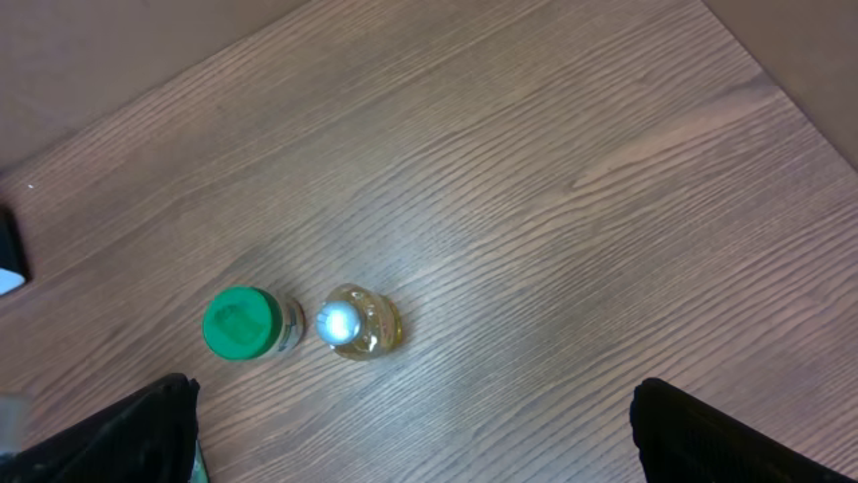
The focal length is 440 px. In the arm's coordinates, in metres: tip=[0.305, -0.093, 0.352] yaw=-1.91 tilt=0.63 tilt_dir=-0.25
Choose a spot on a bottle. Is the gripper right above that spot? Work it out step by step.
Bottle: at (358, 324)
Where the gripper would land: (448, 343)
Gap right in the image ≈ -0.075 m
Gap up in the image ≈ 0.019 m
Image right, in the arm's axes = (cos(yaw), sin(yaw)) = (cos(-1.91), sin(-1.91)) = (-0.333, -0.943)
Image up, in the arm's axes = (-sin(yaw), cos(yaw)) = (0.943, -0.333)
Move = gap right × image right + gap up × image up = -0.075 × (-0.333, -0.943) + 0.019 × (0.943, -0.333) = (0.043, 0.064) m
Target = tip + move = (0.305, -0.093) + (0.043, 0.064) = (0.348, -0.029) m
Distance to move = √(0.043² + 0.064²) = 0.077 m
Lined up (within 0.02 m)? 0.077 ≥ 0.02, so no
